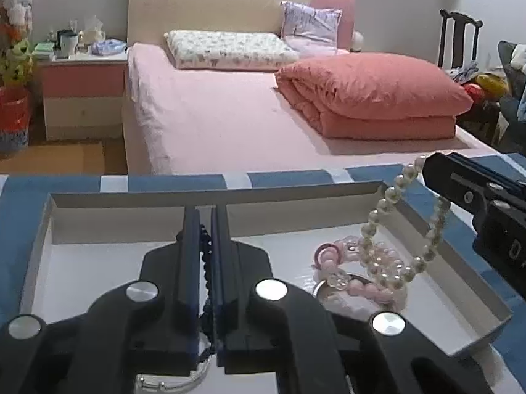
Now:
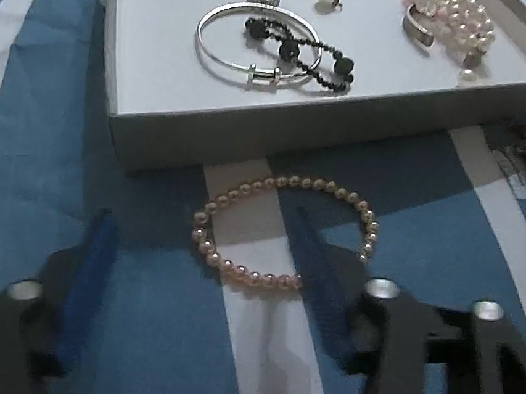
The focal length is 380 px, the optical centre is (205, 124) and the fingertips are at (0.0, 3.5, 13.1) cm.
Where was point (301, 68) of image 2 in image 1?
[188, 376]
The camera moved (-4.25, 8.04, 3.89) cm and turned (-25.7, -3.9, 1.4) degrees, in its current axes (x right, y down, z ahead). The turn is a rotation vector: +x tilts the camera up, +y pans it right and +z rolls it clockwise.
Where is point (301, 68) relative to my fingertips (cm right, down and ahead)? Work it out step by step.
In image 1: (188, 376)
Lens distortion: too large to triangulate
Depth ≈ 18.5 cm
Right of the camera = (x - centre x) * depth / focal length = (301 - 205) * 18.5 / 380 = 4.7 cm
Down from the camera = (y - centre y) * depth / focal length = (68 - 124) * 18.5 / 380 = -2.7 cm
Offset = (right, down, depth) - fingertips = (4.7, -2.7, 18.5) - (0.0, 3.5, 13.1) = (4.7, -6.2, 5.4) cm
Between the fingers? no
